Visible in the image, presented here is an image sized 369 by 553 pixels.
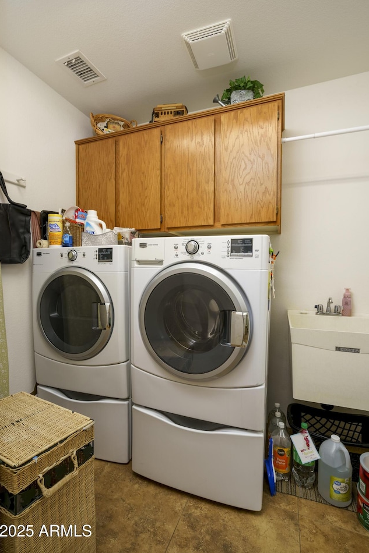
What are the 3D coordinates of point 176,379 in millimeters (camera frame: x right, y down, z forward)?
(-43, 541, 1358)

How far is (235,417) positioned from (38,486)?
837mm

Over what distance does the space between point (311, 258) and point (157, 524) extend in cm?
186

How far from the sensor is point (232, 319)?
3.90 feet

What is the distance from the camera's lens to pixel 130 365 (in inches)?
60.6

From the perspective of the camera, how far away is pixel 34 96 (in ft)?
6.16

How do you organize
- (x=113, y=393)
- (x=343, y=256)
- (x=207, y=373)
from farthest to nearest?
1. (x=343, y=256)
2. (x=113, y=393)
3. (x=207, y=373)

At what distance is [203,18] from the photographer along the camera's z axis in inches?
56.3

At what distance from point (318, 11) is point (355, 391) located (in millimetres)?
2032

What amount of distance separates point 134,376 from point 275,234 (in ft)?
4.75

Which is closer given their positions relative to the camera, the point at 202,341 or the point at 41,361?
the point at 202,341

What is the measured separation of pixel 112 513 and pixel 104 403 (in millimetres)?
521

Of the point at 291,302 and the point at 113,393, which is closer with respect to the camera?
the point at 113,393

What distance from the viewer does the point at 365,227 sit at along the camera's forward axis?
1.82 meters

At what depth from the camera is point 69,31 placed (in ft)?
4.96

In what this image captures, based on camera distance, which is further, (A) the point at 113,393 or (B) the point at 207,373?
(A) the point at 113,393

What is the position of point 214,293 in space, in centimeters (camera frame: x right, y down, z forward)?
(14, 8, 124)

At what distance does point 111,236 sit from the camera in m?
1.72

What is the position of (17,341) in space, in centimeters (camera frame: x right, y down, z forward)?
(-115, 45, 179)

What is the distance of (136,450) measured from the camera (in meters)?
1.50

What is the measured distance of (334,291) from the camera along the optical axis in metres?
1.90

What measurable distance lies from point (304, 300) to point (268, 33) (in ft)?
5.61

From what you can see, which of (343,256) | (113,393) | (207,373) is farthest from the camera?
(343,256)
